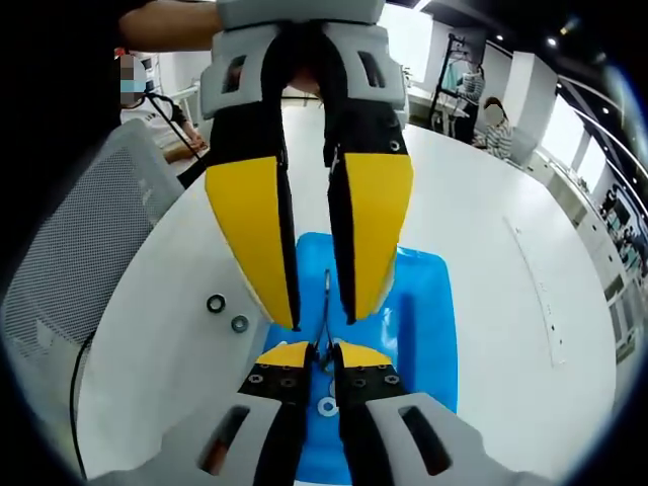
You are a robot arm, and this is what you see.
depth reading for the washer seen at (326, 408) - 12.5 centimetres
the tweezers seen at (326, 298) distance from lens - 18.5 centimetres
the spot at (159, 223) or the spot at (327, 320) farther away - The spot at (159, 223)
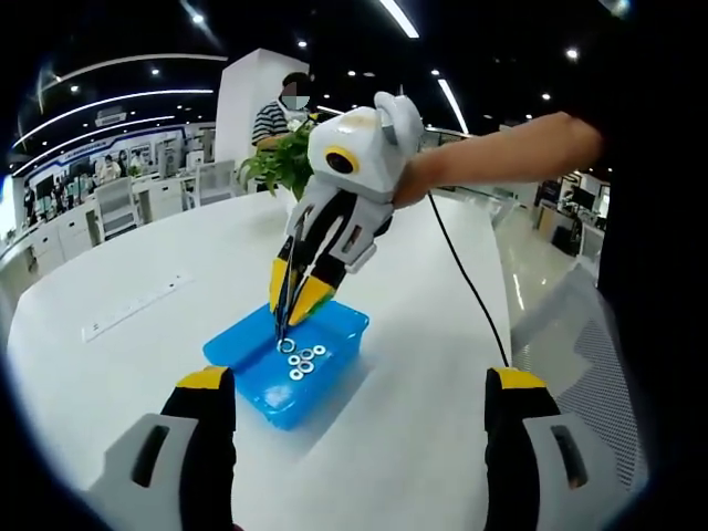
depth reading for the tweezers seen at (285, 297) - 19.1 centimetres
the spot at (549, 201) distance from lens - 405.3 centimetres
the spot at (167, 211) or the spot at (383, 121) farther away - The spot at (167, 211)
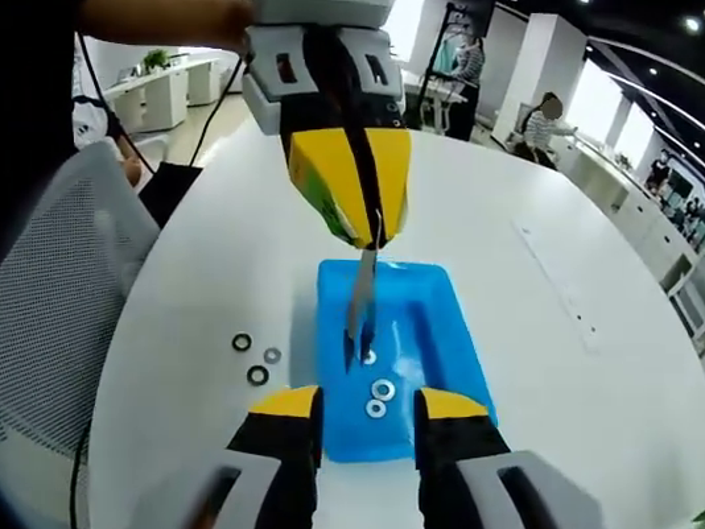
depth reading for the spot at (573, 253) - 43.7 centimetres
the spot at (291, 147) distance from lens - 9.8 centimetres
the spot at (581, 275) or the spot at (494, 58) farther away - The spot at (494, 58)
